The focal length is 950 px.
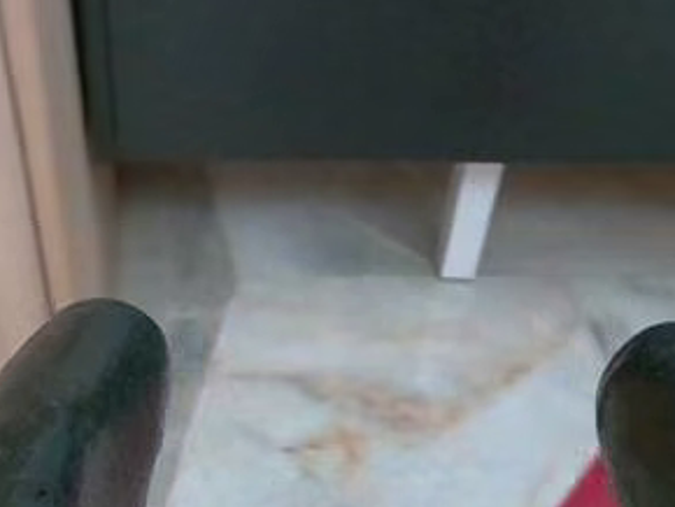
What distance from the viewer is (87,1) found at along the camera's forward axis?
0.655 m

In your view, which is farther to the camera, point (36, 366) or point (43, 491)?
point (36, 366)

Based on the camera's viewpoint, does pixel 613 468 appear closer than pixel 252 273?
Yes

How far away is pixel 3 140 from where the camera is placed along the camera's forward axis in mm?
531

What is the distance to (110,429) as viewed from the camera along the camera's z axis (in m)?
0.079

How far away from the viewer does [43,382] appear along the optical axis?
3.19 inches

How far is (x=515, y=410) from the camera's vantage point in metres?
0.872

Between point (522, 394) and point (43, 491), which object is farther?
point (522, 394)

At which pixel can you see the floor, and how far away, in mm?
(271,473), 788 mm

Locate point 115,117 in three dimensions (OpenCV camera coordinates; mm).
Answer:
(-168, -101, 716)

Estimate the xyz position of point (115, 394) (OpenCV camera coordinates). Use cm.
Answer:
(-2.0, 1.3, 8.4)

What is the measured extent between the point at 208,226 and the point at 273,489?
0.344m

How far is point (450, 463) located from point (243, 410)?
0.621 ft

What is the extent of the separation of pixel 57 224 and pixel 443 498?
0.404 m

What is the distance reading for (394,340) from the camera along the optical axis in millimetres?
922

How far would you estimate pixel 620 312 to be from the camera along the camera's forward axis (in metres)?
0.990

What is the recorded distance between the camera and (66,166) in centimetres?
60.3
